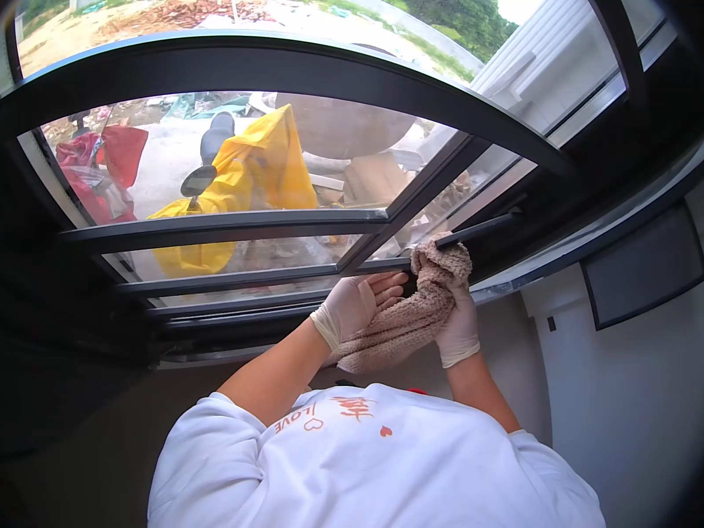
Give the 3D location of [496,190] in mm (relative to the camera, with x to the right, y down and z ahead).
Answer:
(189, -96, 308)

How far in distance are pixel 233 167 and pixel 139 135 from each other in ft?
1.975

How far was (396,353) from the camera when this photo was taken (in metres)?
0.381

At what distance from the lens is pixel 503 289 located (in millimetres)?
1828

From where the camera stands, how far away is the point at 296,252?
1.233 m

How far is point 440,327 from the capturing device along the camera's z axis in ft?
1.142

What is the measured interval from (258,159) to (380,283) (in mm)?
778

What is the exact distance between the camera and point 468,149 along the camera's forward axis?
0.504 ft

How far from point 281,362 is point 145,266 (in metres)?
1.893

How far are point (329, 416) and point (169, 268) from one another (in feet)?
2.388

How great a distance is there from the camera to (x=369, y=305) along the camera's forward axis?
417 mm

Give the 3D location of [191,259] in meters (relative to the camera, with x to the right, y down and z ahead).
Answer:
(-0.499, -0.016, 0.739)

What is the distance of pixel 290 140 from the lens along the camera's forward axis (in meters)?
0.969

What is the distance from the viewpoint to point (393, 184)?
6.273ft

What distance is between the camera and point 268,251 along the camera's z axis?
1242 millimetres

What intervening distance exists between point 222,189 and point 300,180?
456mm

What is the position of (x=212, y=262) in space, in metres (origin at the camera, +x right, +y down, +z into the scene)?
(-0.448, -0.005, 0.791)
